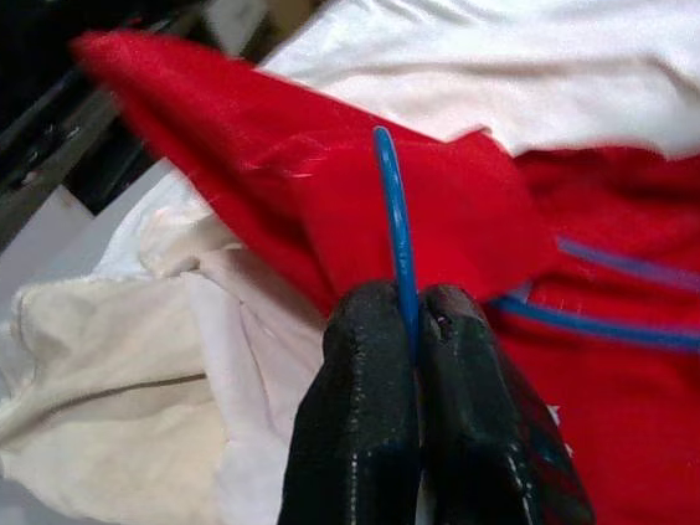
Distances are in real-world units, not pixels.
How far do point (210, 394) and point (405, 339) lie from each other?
8.73 inches

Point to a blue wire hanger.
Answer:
(392, 209)

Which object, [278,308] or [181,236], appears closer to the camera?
[278,308]

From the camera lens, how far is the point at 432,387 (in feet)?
0.221

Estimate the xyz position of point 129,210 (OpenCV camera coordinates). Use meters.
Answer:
(-0.263, -0.062, 0.613)

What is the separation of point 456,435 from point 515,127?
1.018 feet

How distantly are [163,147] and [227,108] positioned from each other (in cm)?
3.8

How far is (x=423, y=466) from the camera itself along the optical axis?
0.065 m

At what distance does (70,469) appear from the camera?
0.271m

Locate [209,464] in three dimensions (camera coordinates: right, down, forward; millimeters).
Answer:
(-66, 95, 237)

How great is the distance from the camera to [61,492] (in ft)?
0.860

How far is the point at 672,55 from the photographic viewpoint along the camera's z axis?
0.308 meters

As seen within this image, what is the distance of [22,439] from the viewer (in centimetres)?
31.1

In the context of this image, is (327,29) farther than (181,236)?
Yes

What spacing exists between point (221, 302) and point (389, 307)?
233 mm

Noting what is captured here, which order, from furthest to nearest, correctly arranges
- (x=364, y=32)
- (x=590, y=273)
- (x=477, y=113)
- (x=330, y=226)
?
1. (x=364, y=32)
2. (x=477, y=113)
3. (x=590, y=273)
4. (x=330, y=226)

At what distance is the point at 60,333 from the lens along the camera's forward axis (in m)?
0.337

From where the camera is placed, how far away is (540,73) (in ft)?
1.213
